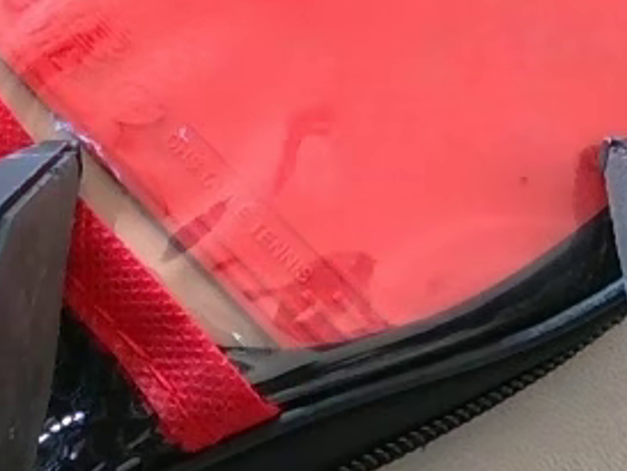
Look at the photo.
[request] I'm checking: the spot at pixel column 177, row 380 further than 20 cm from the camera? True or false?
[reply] False.
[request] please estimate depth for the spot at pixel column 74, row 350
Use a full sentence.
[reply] The distance between the lens and the spot at pixel column 74, row 350 is 12.1 cm.
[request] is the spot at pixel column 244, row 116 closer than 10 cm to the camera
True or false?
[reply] False.
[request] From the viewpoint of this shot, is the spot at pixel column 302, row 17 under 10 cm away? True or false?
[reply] False.
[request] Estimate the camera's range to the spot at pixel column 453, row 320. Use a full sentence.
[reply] The distance between the lens and the spot at pixel column 453, row 320 is 13.0 cm.
